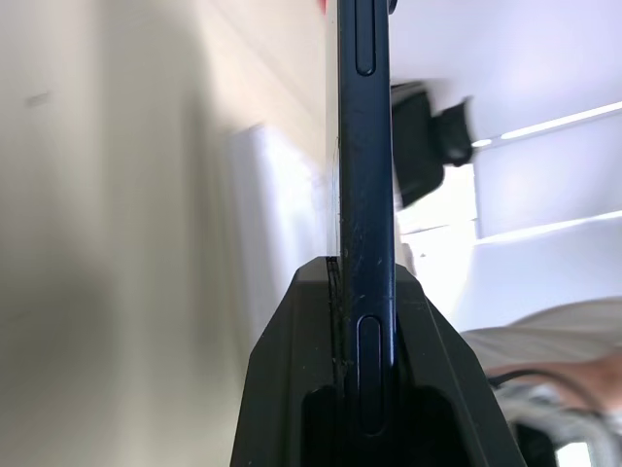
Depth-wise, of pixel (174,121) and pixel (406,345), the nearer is pixel (406,345).
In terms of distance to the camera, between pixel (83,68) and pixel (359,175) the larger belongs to pixel (83,68).
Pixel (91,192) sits 153 mm from the camera.
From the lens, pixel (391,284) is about 63 mm away.
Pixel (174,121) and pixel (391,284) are 188 mm apart.
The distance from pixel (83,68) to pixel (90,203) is 61 mm.
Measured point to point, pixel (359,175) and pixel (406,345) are 30 mm apart.
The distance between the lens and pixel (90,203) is 151 mm.
